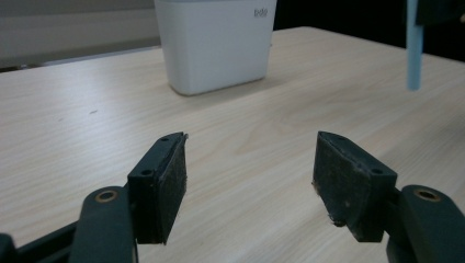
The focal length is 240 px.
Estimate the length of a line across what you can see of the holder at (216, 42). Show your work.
True span ≈ 14.3 cm
Opposite edges: (162, 47), (270, 47)
Span in pixels = 270 - 162 = 108 px
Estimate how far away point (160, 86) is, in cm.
33.2
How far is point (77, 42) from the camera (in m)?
1.294
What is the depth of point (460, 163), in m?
0.218
